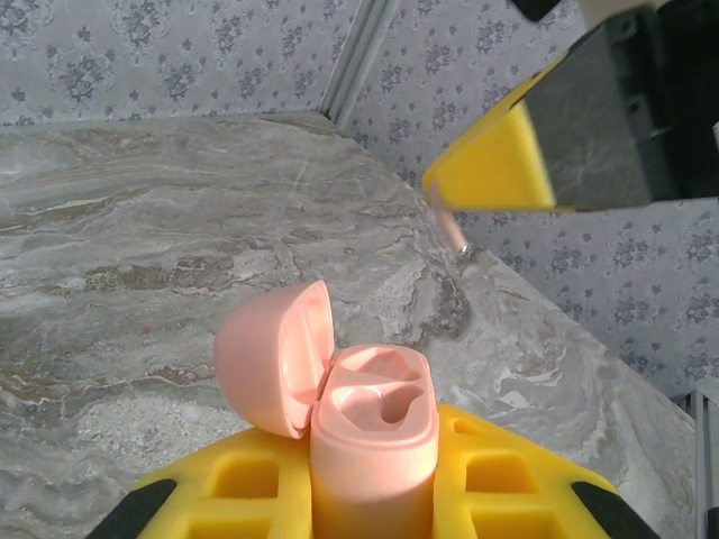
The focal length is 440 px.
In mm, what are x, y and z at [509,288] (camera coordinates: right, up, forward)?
(205, -25, 592)

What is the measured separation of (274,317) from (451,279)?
499 mm

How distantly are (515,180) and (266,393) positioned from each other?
10.0cm

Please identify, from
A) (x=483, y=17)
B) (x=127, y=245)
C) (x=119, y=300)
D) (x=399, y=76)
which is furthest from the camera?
(x=399, y=76)

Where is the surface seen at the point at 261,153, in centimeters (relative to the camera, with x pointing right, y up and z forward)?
(-12.3, 14.9, 56.4)

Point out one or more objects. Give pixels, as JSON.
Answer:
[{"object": "open case", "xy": [371, 427]}]

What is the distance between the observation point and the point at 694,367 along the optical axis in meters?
0.603

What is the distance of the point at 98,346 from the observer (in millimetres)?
298

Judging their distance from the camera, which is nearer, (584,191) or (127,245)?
(584,191)

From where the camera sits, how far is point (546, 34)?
58.3 centimetres

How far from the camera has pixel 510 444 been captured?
65 mm

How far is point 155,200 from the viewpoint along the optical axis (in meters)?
0.422

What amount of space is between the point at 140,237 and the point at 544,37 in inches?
22.06

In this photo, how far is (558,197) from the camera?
126 millimetres

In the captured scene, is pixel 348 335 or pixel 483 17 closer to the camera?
pixel 348 335

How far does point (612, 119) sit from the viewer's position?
0.395 feet

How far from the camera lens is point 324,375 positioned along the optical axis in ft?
0.234

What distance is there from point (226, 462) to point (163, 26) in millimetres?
532
